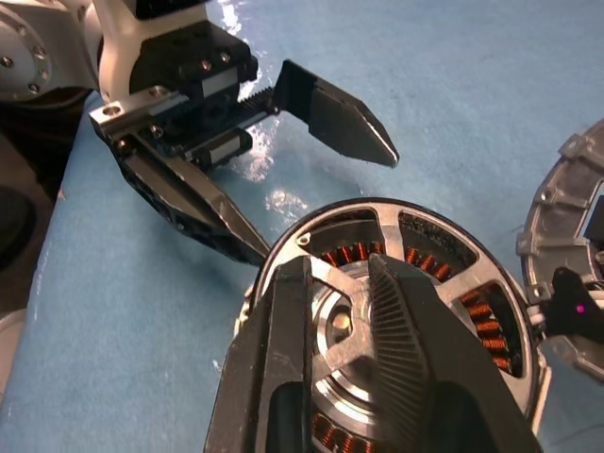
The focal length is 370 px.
nearer to lens (point (545, 194) / point (133, 378)): point (545, 194)
measured depth of point (112, 354): 14.9 cm
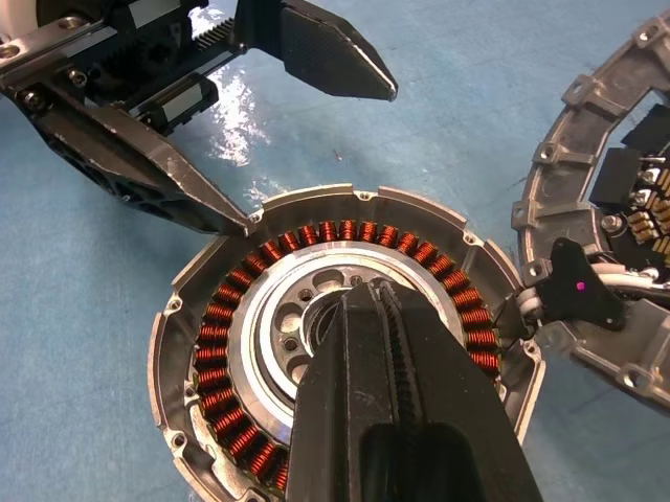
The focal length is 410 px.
nearer to lens (point (128, 240) / point (293, 373)): point (293, 373)
measured depth of point (548, 180): 11.8 cm
